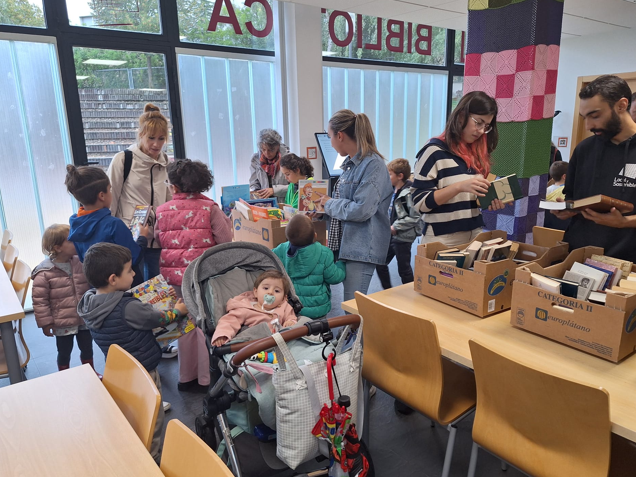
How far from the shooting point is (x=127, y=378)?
4.82ft

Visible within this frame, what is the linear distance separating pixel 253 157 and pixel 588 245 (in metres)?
3.05

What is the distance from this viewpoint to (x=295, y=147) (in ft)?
18.7

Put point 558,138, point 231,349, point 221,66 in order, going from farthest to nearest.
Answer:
point 558,138
point 221,66
point 231,349

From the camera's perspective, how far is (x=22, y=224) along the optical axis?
426 cm

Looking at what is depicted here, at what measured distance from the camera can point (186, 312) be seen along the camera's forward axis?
237 cm

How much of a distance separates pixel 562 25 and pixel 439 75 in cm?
183

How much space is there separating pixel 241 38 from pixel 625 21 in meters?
5.03

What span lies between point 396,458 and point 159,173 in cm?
231

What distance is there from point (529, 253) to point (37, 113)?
4285mm

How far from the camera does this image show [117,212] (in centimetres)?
311

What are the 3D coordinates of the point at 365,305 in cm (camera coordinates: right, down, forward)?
(19, 27, 180)

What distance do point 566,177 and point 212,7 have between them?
4.22m

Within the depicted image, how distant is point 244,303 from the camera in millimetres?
2169

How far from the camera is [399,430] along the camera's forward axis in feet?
7.86

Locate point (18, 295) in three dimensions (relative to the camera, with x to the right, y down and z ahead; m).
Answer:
(-1.73, 0.33, 2.65)

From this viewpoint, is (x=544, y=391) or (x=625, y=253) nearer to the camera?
(x=544, y=391)

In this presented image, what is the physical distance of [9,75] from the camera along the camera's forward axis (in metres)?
4.01

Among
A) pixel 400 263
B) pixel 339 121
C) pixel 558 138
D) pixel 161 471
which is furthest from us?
pixel 558 138

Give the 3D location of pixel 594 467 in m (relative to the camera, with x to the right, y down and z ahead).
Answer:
(0.77, 0.64, 1.24)

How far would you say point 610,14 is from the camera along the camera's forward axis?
18.0 ft

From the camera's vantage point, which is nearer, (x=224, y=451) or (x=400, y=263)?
(x=224, y=451)

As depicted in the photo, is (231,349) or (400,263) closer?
(231,349)
